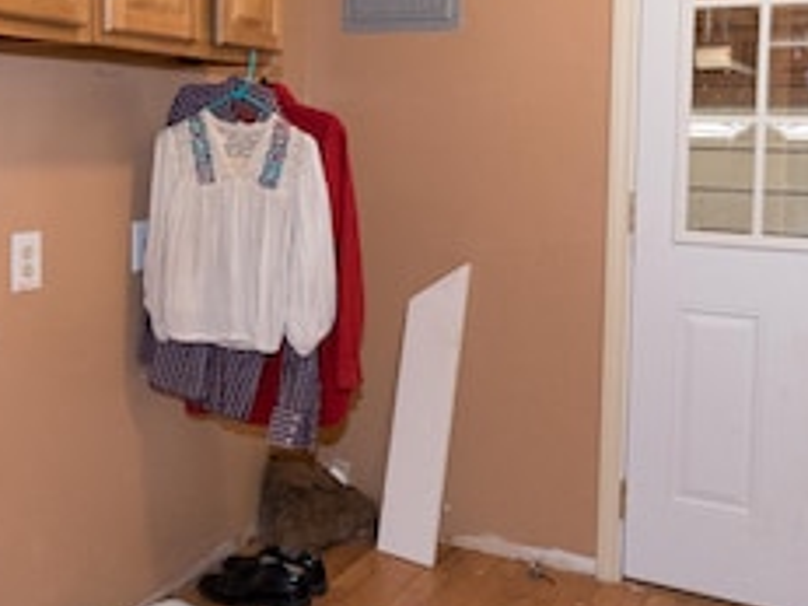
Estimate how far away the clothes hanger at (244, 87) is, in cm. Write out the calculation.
Edge pixels: (247, 49), (247, 121)
Actual size ≈ 18.6 cm
Size in pixels = 121 - 49 = 72 px
Focal length ≈ 1030 px
Depth = focal length × actual size / size in pixels = 1030 × 18.6 / 72 = 266.1 cm
